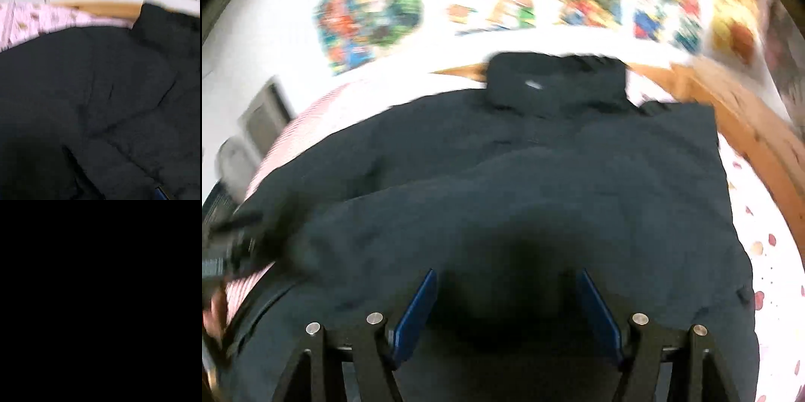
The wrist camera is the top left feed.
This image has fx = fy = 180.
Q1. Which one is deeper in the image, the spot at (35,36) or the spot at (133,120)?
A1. The spot at (35,36)

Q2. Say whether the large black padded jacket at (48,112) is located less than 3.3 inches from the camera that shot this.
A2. No

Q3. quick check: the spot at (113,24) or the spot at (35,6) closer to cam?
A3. The spot at (35,6)

